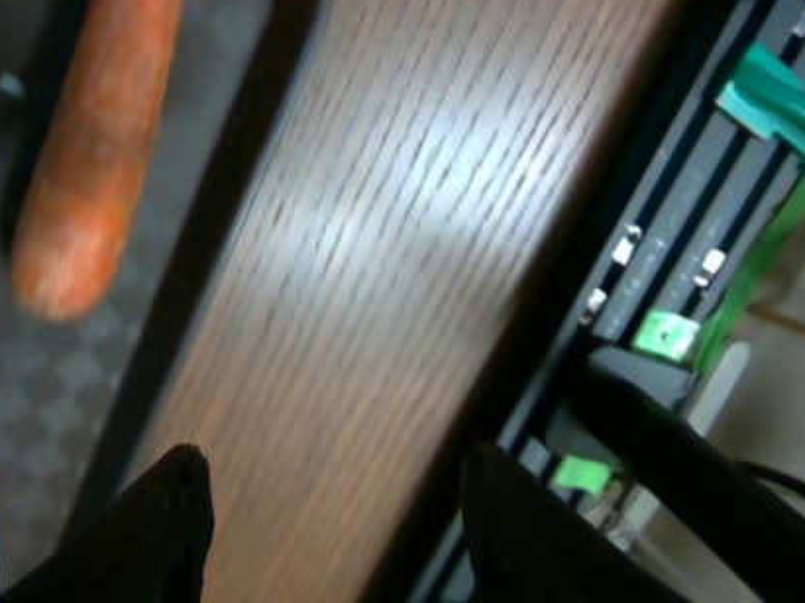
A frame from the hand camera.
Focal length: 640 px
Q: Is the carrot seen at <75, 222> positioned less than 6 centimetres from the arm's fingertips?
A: No
